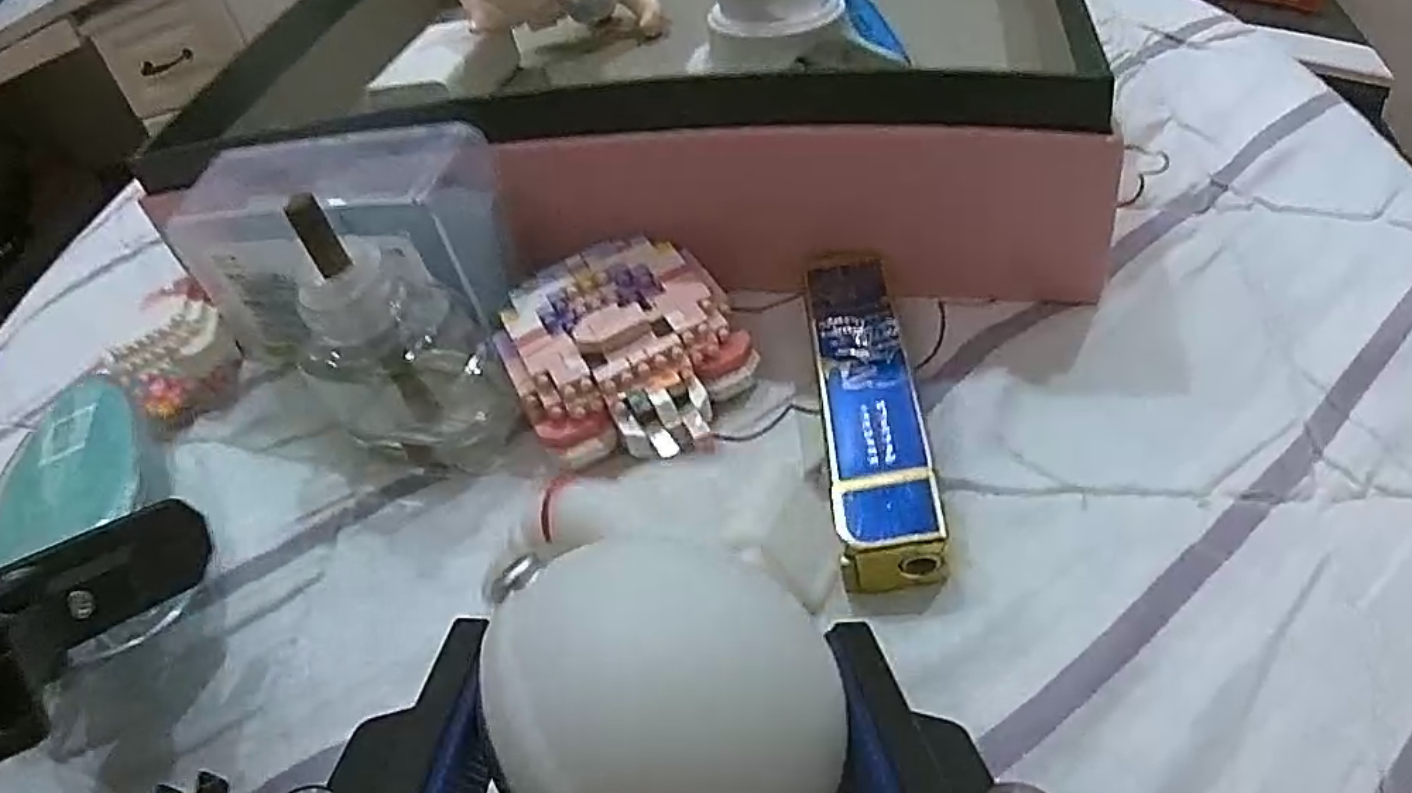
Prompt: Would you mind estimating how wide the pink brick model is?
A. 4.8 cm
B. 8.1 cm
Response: A.

